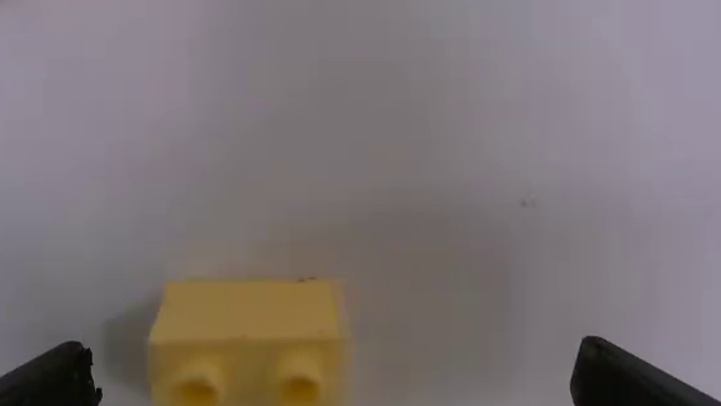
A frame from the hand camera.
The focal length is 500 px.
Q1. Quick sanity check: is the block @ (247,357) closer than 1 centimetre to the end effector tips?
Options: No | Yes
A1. No

